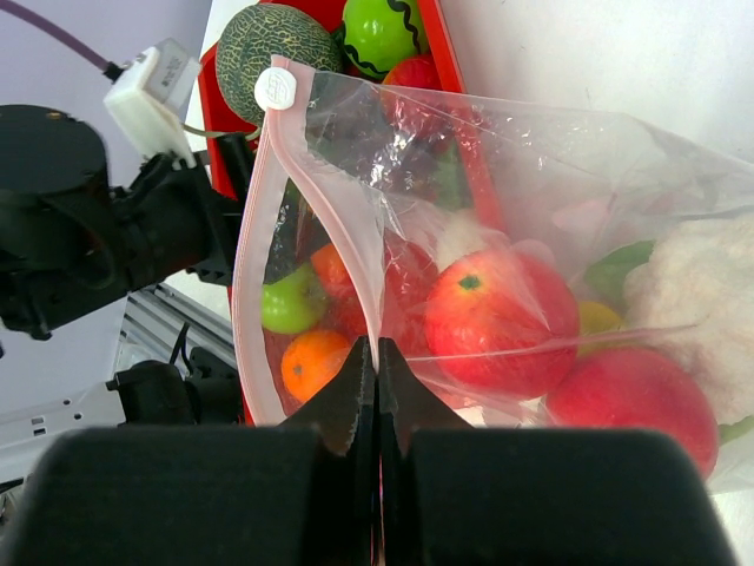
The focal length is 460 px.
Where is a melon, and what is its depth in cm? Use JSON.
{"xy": [265, 30], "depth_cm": 39.5}
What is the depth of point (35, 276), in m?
0.237
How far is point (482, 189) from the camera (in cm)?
30.0
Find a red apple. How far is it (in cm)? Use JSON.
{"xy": [619, 388], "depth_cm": 22.9}
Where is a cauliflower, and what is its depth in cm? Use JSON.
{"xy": [695, 283], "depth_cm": 28.8}
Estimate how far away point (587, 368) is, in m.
0.237
